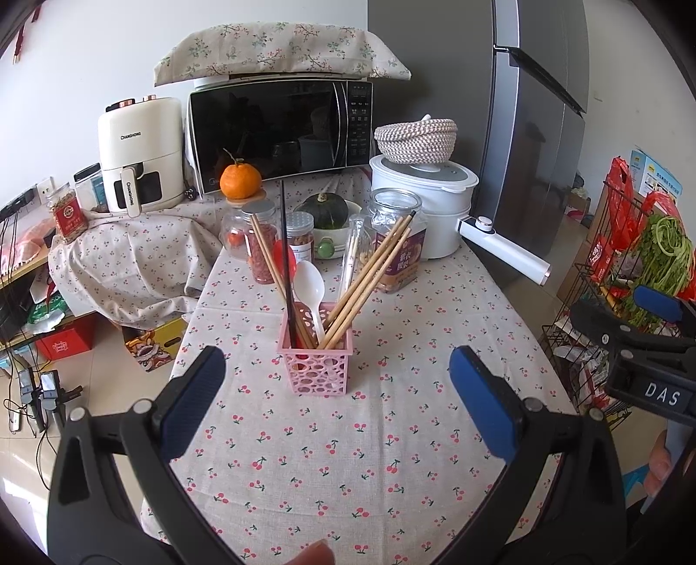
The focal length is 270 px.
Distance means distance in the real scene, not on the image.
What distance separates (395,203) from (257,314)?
0.284m

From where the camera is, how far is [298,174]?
2.053 feet

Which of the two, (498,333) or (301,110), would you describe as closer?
(498,333)

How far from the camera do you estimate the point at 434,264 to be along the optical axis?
53.6cm

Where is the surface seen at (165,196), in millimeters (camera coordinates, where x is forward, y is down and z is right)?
(539, -188, -419)

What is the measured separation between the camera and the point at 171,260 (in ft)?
1.882

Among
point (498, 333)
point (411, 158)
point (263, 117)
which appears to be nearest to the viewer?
point (498, 333)

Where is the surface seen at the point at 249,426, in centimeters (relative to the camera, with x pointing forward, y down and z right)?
(27.2, 18.5, -10.4)

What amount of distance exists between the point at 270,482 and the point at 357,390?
160 millimetres

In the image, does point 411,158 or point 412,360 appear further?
point 411,158

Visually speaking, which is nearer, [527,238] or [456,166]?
[456,166]

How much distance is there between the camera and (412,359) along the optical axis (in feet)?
1.168

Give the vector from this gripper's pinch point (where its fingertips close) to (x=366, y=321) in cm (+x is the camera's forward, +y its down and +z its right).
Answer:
(28.7, 4.1, 4.7)

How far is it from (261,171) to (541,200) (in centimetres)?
88.7

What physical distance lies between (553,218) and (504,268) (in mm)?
418

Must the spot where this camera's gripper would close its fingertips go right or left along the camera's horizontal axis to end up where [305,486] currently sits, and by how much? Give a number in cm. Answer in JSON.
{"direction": "left", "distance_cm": 3.2}

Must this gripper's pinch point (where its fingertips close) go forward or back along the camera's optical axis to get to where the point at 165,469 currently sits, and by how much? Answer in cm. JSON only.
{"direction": "back", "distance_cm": 8.9}

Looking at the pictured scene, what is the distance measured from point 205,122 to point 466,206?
56.2cm

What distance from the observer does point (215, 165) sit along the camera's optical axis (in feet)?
1.681

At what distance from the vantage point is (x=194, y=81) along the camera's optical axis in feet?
1.286

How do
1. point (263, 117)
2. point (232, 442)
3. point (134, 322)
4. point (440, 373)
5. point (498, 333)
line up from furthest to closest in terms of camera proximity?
point (134, 322) > point (263, 117) > point (498, 333) > point (440, 373) > point (232, 442)

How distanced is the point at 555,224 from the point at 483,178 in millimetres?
744

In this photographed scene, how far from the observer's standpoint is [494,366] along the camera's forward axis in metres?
0.333

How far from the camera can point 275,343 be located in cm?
37.8

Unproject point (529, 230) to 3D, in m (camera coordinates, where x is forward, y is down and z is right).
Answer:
(0.746, -0.150, 0.671)

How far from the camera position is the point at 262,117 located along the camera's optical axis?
0.500 meters

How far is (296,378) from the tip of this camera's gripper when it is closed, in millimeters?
188
